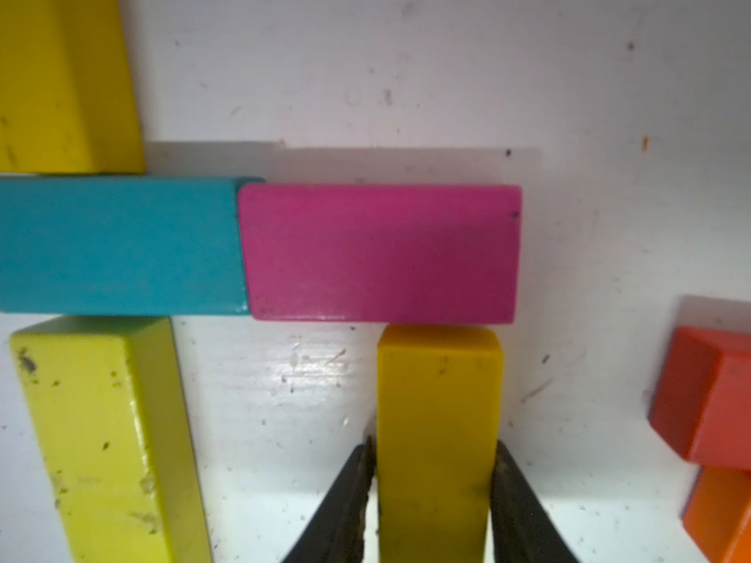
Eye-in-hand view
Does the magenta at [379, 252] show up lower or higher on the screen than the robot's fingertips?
higher

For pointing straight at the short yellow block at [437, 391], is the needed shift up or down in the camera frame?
up

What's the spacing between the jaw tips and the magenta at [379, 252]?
6 cm

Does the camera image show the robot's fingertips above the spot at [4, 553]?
yes

